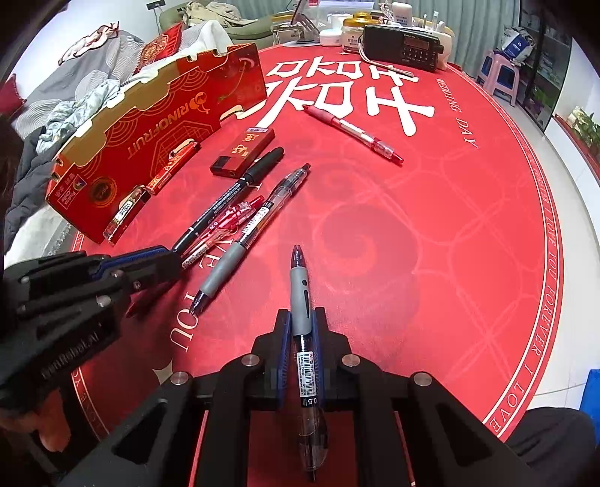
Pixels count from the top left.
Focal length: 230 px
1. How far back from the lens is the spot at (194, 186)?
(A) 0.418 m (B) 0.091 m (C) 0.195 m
C
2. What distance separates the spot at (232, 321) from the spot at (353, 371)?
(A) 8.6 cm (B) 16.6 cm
A
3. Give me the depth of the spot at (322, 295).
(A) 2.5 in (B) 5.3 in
B
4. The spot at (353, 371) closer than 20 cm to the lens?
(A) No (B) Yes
B
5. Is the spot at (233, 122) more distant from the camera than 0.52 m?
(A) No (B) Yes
A
